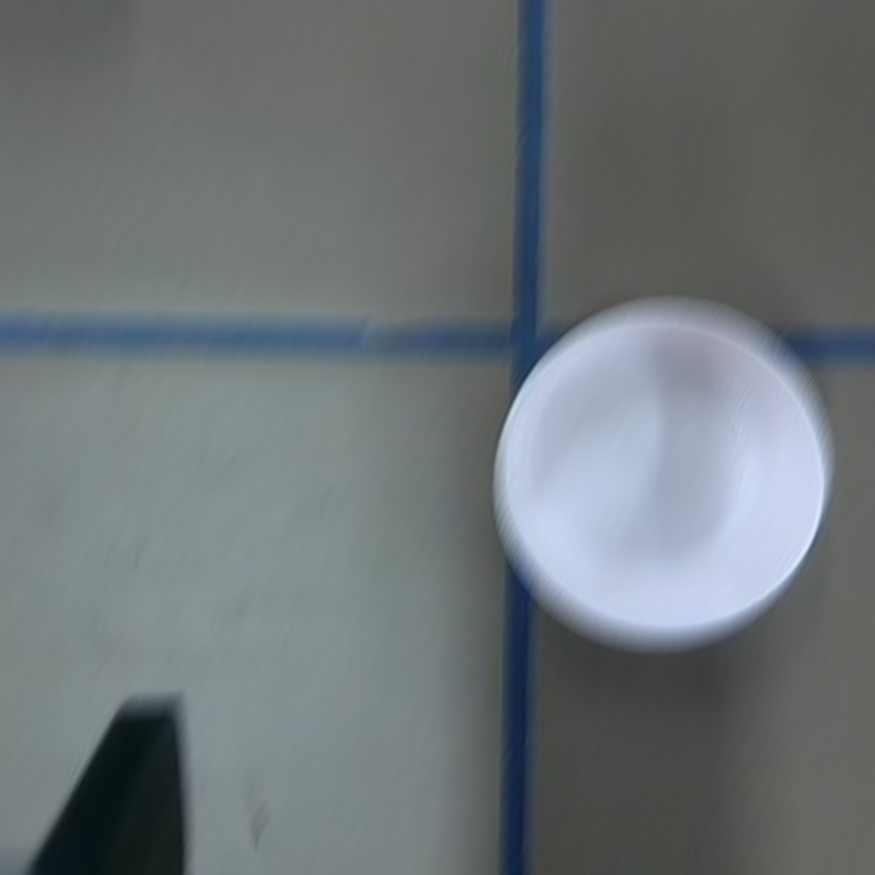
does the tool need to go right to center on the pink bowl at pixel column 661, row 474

Yes

